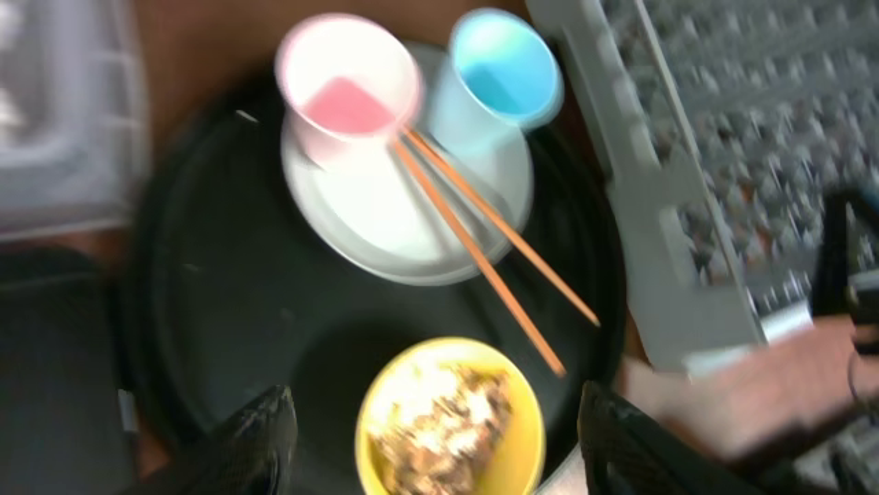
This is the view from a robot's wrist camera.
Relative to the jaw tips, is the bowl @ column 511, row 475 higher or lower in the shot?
The bowl @ column 511, row 475 is lower in the shot.
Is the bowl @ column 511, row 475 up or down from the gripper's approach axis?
In gripper coordinates, the vertical direction toward the bowl @ column 511, row 475 is down.
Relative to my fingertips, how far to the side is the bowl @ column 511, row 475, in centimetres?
My estimate is 4.8cm right.
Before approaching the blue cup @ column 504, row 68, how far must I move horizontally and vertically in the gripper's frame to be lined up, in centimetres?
It's 4.5cm right and 4.8cm up in the gripper's frame.
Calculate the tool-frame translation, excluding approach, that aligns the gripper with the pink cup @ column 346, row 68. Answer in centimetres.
Move 5.7cm left and 5.2cm up.
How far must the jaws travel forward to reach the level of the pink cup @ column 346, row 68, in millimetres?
222mm in the pointing direction.
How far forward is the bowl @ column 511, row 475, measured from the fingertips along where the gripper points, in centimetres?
Around 13.1cm to go.
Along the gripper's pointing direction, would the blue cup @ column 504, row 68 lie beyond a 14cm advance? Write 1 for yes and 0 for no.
1
